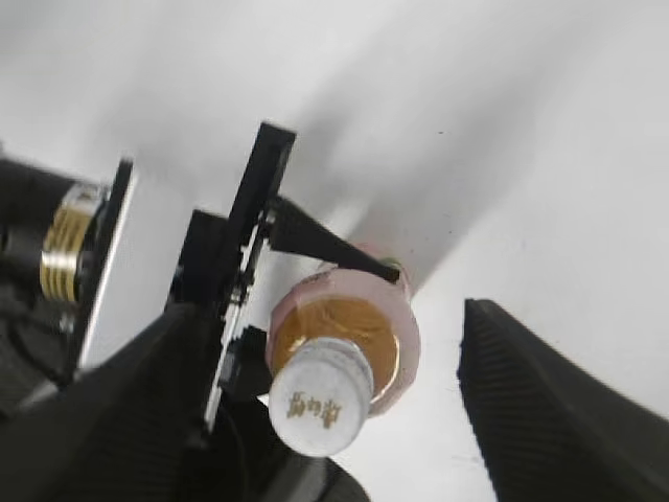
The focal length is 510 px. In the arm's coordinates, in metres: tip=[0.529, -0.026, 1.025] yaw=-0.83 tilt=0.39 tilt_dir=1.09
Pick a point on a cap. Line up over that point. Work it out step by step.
Cap: at (319, 405)
Where the gripper would land: (357, 283)
Gap right in the picture ≈ -0.007 m
Gap up in the picture ≈ -0.027 m
Picture right, in the arm's axes = (cos(yaw), sin(yaw)) = (cos(-0.83), sin(-0.83)) = (0.675, -0.738)
Picture up, in the arm's axes = (-sin(yaw), cos(yaw)) = (0.738, 0.675)
Move = gap right · picture right + gap up · picture up = -0.007 · (0.675, -0.738) + (-0.027) · (0.738, 0.675) = (-0.025, -0.013) m
Target = tip + move = (0.529, -0.026) + (-0.025, -0.013) = (0.504, -0.039) m
Length of the move = √((-0.025)² + (-0.013)²) = 0.028 m
Lined up before the move (within 0.02 m)? 0.028 ≥ 0.02, so no
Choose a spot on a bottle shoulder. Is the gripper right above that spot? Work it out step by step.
Bottle shoulder: at (355, 328)
Where the gripper would land: (357, 283)
Gap right in the picture ≈ 0.001 m
Gap up in the picture ≈ -0.015 m
Picture right, in the arm's axes = (cos(yaw), sin(yaw)) = (cos(-0.83), sin(-0.83)) = (0.675, -0.738)
Picture up, in the arm's axes = (-sin(yaw), cos(yaw)) = (0.738, 0.675)
Move = gap right · picture right + gap up · picture up = 0.001 · (0.675, -0.738) + (-0.015) · (0.738, 0.675) = (-0.010, -0.011) m
Target = tip + move = (0.529, -0.026) + (-0.010, -0.011) = (0.519, -0.037) m
Length of the move = √((-0.010)² + (-0.011)²) = 0.015 m
Lined up (within 0.02 m)? 0.015 < 0.02, so yes
